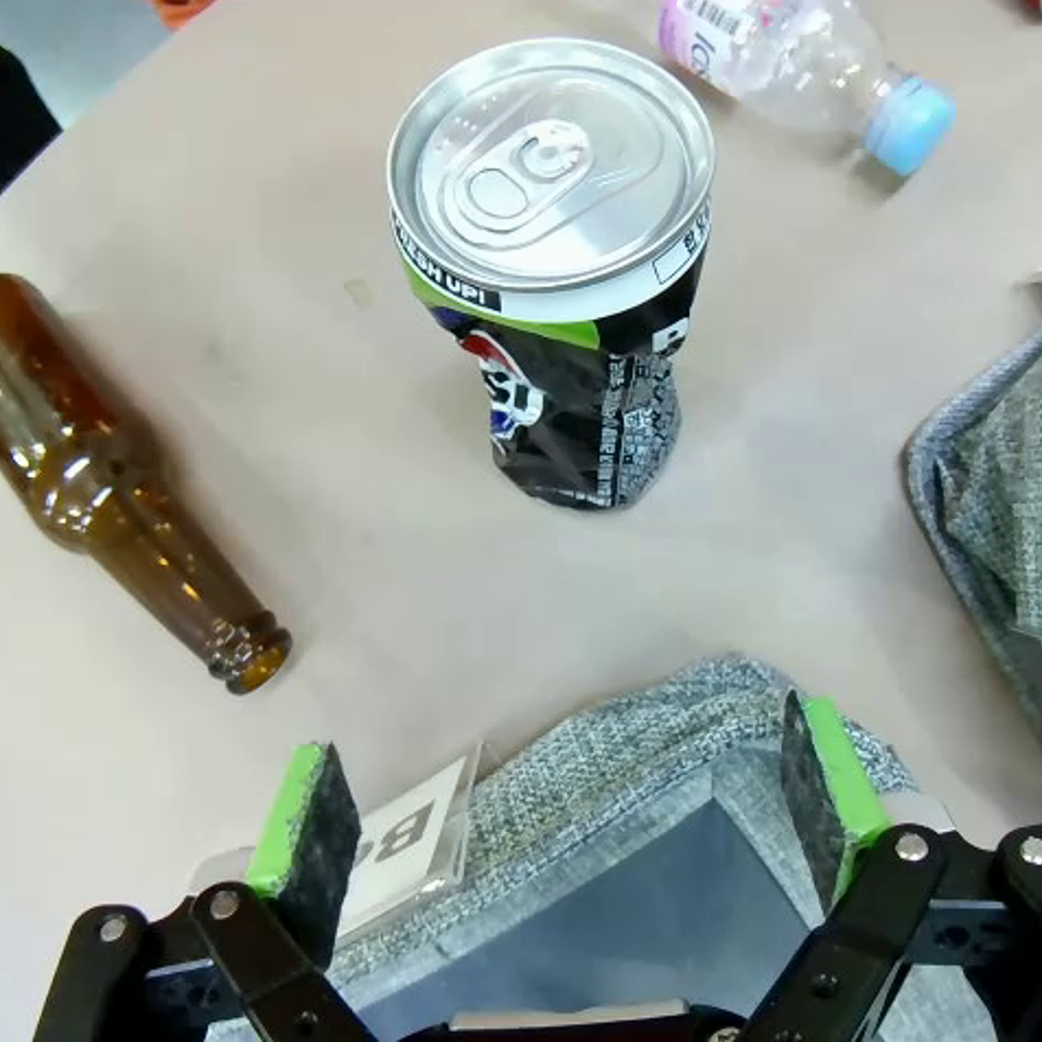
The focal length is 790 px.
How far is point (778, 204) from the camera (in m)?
0.243
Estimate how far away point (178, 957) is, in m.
0.085
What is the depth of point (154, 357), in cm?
27.3
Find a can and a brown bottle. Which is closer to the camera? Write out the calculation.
Can: at (548, 171), depth ≈ 11.7 cm
Brown bottle: at (66, 445), depth ≈ 22.5 cm
Depths: 11.7 < 22.5
Closer: can
